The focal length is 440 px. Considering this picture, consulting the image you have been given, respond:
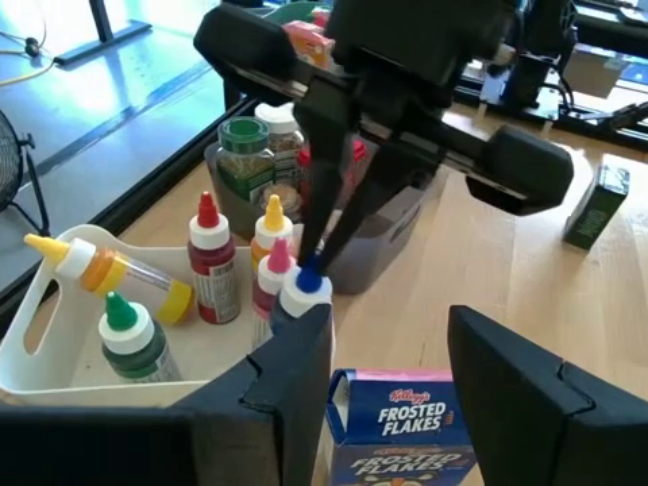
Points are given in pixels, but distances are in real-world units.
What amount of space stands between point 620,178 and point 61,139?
2186 millimetres

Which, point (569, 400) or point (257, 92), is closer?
point (569, 400)

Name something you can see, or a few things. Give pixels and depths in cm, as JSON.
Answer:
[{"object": "blue-capped bottle", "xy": [305, 289], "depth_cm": 25.4}]

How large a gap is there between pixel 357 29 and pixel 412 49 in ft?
0.070

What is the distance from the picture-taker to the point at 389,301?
0.410 metres

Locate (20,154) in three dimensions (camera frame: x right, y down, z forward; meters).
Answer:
(-0.969, -0.283, 1.446)

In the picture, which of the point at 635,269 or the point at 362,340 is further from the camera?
the point at 635,269

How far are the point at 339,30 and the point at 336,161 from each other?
67 millimetres

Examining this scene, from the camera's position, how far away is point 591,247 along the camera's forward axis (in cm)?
48.6

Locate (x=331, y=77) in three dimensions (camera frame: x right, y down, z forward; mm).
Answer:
(4, -79, 209)

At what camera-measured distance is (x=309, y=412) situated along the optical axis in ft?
0.260

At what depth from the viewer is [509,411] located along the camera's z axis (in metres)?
0.070

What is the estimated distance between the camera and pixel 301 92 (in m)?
0.229

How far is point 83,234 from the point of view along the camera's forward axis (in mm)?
334

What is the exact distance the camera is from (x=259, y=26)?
20.8 cm

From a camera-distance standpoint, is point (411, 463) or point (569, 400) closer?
point (569, 400)

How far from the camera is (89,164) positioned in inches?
74.48

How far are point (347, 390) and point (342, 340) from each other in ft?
0.554
